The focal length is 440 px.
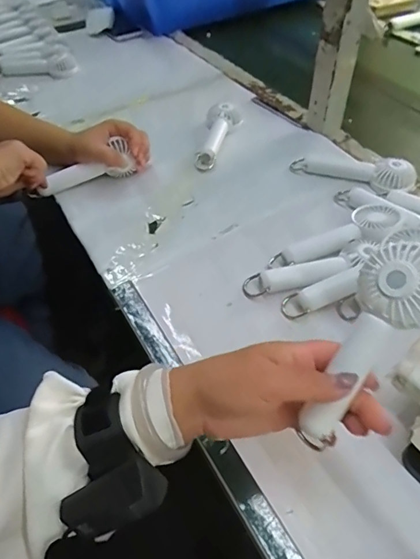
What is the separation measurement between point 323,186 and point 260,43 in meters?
0.691

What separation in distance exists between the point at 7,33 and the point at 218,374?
104.0cm

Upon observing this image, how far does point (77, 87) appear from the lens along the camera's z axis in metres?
0.919

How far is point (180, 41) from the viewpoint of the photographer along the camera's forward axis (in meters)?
0.963

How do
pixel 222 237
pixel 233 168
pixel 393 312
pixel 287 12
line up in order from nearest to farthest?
pixel 393 312, pixel 222 237, pixel 233 168, pixel 287 12

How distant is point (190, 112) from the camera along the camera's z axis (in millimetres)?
747

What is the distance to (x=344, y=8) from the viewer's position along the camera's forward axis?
567mm

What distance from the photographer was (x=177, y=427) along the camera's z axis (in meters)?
0.310

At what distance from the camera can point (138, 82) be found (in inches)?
39.24

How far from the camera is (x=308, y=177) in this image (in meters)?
0.627

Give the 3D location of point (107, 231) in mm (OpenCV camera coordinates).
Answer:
(-133, -62, 563)

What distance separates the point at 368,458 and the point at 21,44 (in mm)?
1090

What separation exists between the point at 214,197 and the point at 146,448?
37.7cm

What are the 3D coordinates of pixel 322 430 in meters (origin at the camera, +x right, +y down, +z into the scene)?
(0.079, 0.106, 0.306)

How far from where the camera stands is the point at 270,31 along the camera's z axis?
43.52 inches

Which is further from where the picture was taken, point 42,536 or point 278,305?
point 278,305

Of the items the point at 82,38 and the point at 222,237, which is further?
the point at 82,38

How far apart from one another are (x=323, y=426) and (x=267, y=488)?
0.274 ft

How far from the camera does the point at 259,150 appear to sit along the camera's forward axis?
678 mm

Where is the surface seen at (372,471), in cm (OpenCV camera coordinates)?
(13.1, 15.5, 35.1)

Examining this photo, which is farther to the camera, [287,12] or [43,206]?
[287,12]

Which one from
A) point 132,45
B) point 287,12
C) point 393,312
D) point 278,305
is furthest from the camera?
point 287,12

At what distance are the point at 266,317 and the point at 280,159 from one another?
0.303 metres
